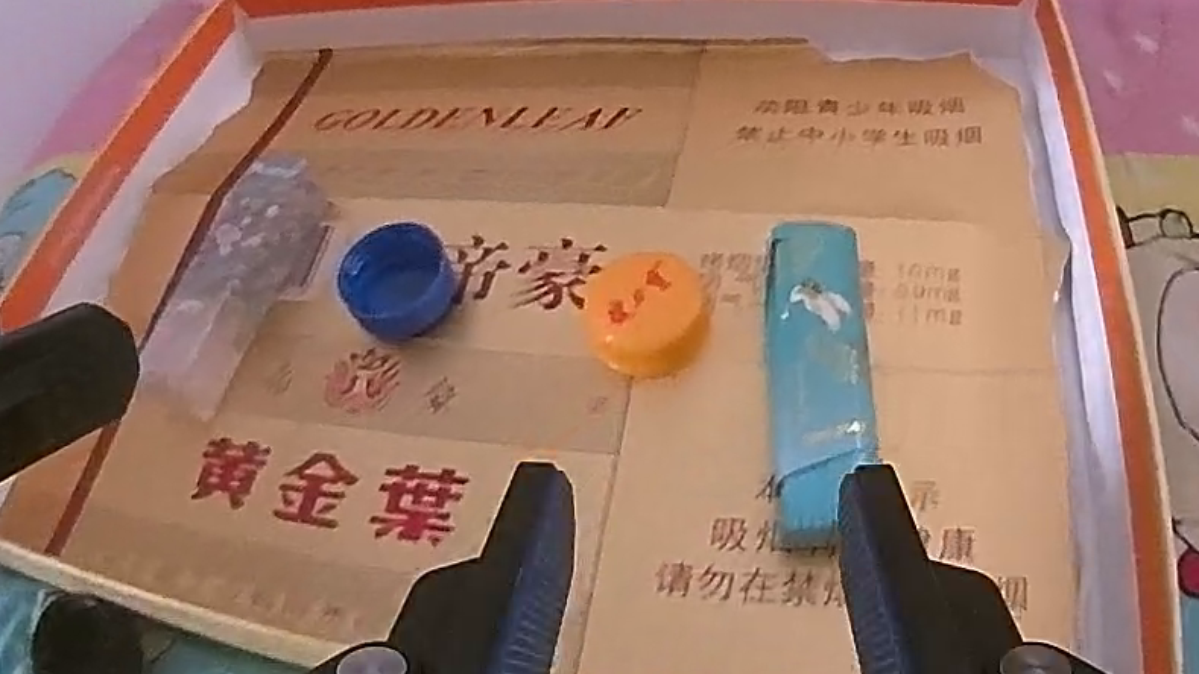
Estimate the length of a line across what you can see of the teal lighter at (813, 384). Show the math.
Physical size ≈ 2.3 cm
Endpoints: (768, 388), (870, 381)
Apparent size = √((870 - 768)² + (388 - 381)²) = 102 px
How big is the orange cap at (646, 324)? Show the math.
Physical size ≈ 3.0 cm
Endpoints: (646, 252), (646, 377)
Apparent size = 377 - 252 = 125 px
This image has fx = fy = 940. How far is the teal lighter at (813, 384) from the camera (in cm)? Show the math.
Distance = focal length × physical size / apparent size = 940 × 2.3 / 102 = 21.2 cm
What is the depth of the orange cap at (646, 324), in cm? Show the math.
Distance = focal length × physical size / apparent size = 940 × 3.0 / 125 = 22.6 cm
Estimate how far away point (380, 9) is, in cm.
32.0
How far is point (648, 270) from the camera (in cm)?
22.5
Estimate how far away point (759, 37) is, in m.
0.31
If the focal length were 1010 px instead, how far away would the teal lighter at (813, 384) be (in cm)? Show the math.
Distance = focal length × physical size / apparent size = 1010 × 2.3 / 102 = 22.8 cm
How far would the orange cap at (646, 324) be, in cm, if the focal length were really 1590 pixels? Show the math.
Distance = focal length × physical size / apparent size = 1590 × 3.0 / 125 = 38.2 cm
